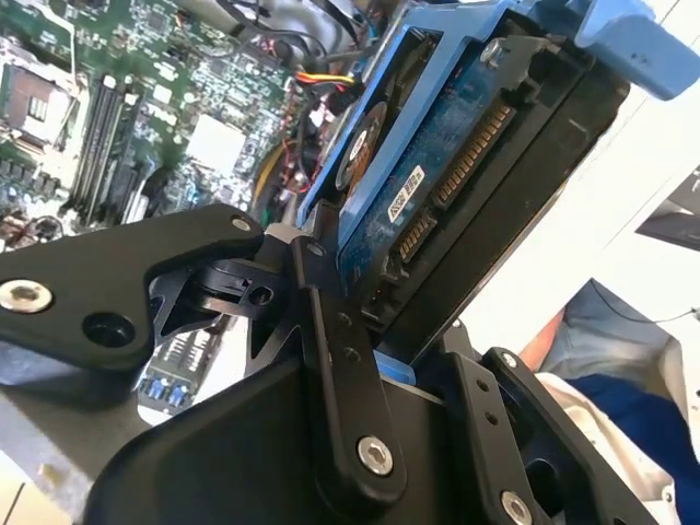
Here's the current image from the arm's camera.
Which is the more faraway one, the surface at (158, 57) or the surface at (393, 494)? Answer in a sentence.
Comparing the surface at (393, 494) and the surface at (158, 57), the more distant object is the surface at (158, 57).
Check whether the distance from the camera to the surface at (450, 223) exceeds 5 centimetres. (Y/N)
Y
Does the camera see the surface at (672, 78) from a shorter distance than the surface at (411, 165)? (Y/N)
Y
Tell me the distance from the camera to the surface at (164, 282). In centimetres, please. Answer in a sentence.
The surface at (164, 282) is at a depth of 9.2 centimetres.
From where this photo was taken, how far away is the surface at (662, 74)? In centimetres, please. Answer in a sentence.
The surface at (662, 74) has a depth from the camera of 7.6 centimetres.
